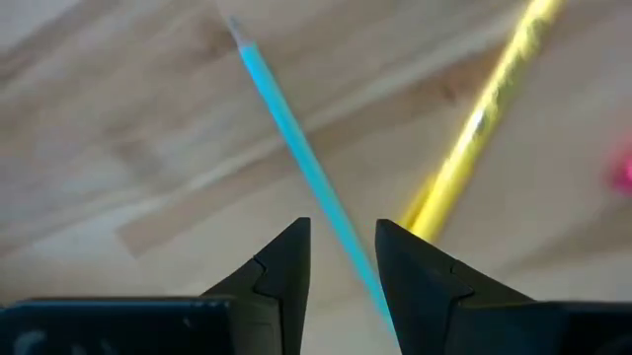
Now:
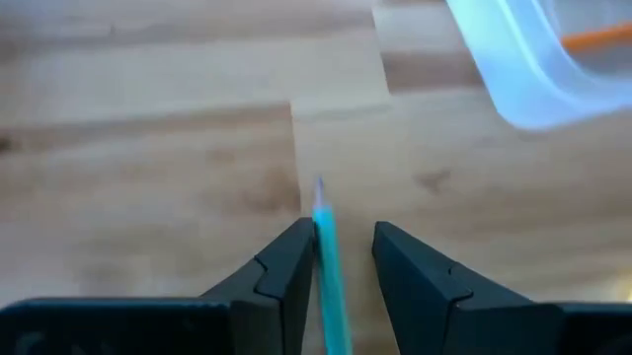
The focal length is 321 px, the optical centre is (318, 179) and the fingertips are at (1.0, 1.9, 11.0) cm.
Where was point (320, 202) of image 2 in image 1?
[241, 43]
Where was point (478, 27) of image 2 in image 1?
out of view
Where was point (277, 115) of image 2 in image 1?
out of view
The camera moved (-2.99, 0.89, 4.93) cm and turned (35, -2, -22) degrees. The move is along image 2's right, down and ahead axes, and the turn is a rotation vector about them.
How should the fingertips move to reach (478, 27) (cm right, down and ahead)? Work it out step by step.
Match in image 1: out of view, so can't triangulate
Estimated depth ≈ 11.5 cm
Right of the camera ≈ 5.8 cm
Down from the camera ≈ -5.6 cm
From the fingertips = (right, down, depth) - fingertips = (5.8, -5.6, 11.5) - (1.0, 1.9, 11.0) = (4.8, -7.5, 0.5) cm
Between the fingers? no
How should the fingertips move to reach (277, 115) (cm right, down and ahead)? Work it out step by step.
Match in image 1: out of view, so can't triangulate
Estimated depth ≈ 10.6 cm
Right of the camera = (x - centre x) × depth / focal length = (277 - 318) × 10.6 / 321 = -1.4 cm
Down from the camera = (y - centre y) × depth / focal length = (115 - 179) × 10.6 / 321 = -2.1 cm
From the fingertips = (right, down, depth) - fingertips = (-1.4, -2.1, 10.6) - (1.0, 1.9, 11.0) = (-2.4, -4.0, -0.4) cm
Between the fingers? no
